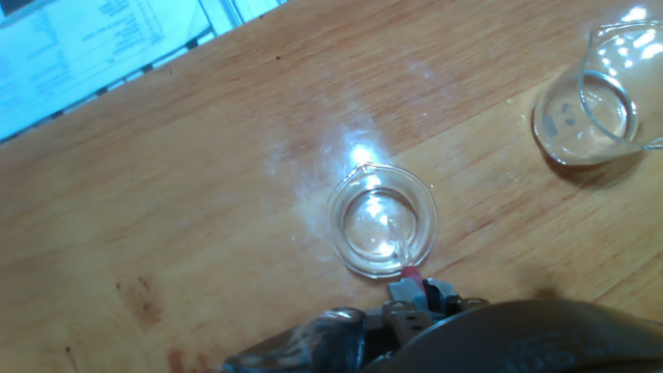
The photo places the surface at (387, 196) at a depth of 38.6 centimeters.
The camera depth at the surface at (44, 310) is 39.5 centimeters.
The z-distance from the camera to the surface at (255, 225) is 39.1 centimeters.
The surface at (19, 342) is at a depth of 39.3 centimeters.
